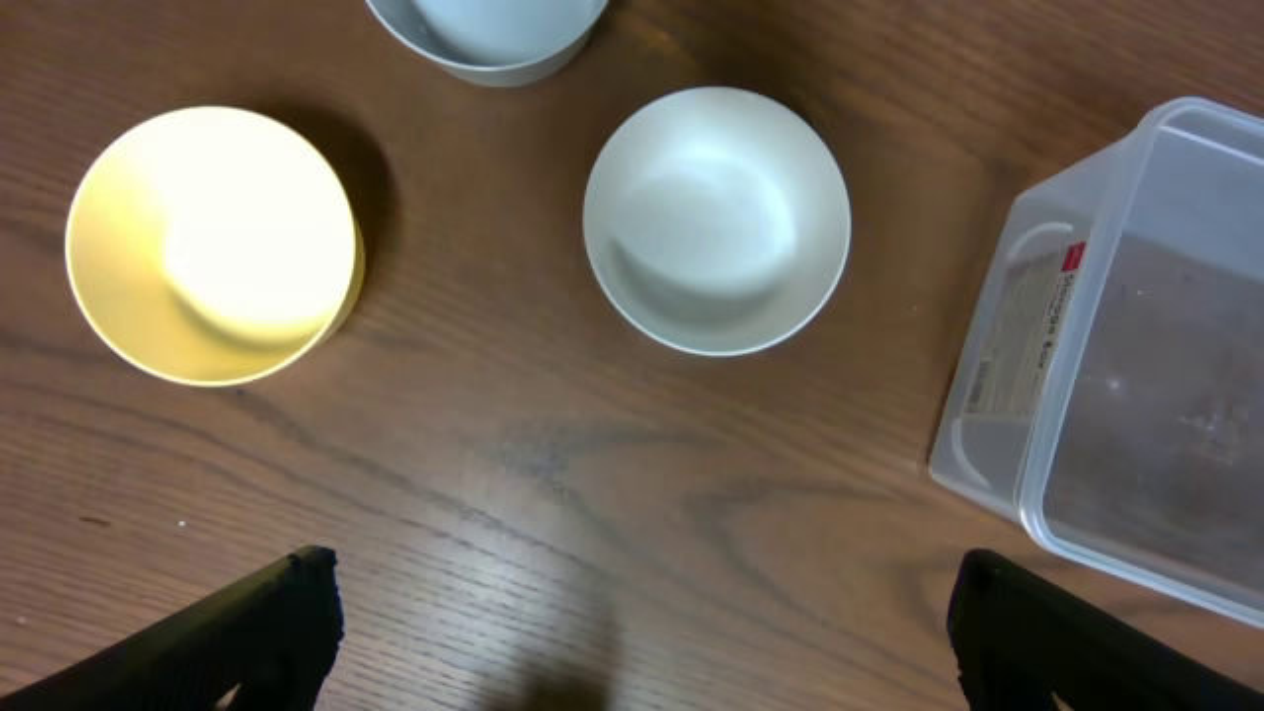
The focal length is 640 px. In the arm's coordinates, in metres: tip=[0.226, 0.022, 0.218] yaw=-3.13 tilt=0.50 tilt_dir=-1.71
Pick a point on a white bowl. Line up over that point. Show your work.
White bowl: pixel (717, 210)
Spot straight below the gripper: (596, 443)
Error right in the picture ≈ 0.060 m
Error up in the picture ≈ 0.118 m
Picture right, in the arm's axes = (cos(yaw), sin(yaw)) = (cos(-3.13), sin(-3.13)) = (-1.000, -0.012)
Picture up, in the arm's axes = (-sin(yaw), cos(yaw)) = (0.012, -1.000)
Move = error right · picture right + error up · picture up = 0.060 · (-1.000, -0.012) + 0.118 · (0.012, -1.000) = (-0.059, -0.119) m
New position = tip + move = (0.226, 0.022) + (-0.059, -0.119) = (0.167, -0.097) m
Length of the move = √((-0.059)² + (-0.119)²) = 0.133 m
Lined up already (within 0.02 m)? 0.133 ≥ 0.02, so no
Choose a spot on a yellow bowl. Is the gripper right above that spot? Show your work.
Yellow bowl: pixel (212, 236)
Spot straight below the gripper: (596, 443)
Error right in the picture ≈ -0.190 m
Error up in the picture ≈ 0.100 m
Picture right, in the arm's axes = (cos(yaw), sin(yaw)) = (cos(-3.13), sin(-3.13)) = (-1.000, -0.012)
Picture up, in the arm's axes = (-sin(yaw), cos(yaw)) = (0.012, -1.000)
Move = error right · picture right + error up · picture up = -0.190 · (-1.000, -0.012) + 0.100 · (0.012, -1.000) = (0.191, -0.098) m
New position = tip + move = (0.226, 0.022) + (0.191, -0.098) = (0.417, -0.076) m
Length of the move = √(0.191² + (-0.098)²) = 0.215 m
Lined up (within 0.02 m)? 0.215 ≥ 0.02, so no
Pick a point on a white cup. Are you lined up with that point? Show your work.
White cup: pixel (498, 42)
Spot straight below the gripper: (596, 443)
Error right in the picture ≈ -0.053 m
Error up in the picture ≈ 0.203 m
Picture right, in the arm's axes = (cos(yaw), sin(yaw)) = (cos(-3.13), sin(-3.13)) = (-1.000, -0.012)
Picture up, in the arm's axes = (-sin(yaw), cos(yaw)) = (0.012, -1.000)
Move = error right · picture right + error up · picture up = -0.053 · (-1.000, -0.012) + 0.203 · (0.012, -1.000) = (0.055, -0.202) m
New position = tip + move = (0.226, 0.022) + (0.055, -0.202) = (0.281, -0.180) m
Length of the move = √(0.055² + (-0.202)²) = 0.209 m
Lined up (within 0.02 m)? 0.209 ≥ 0.02, so no
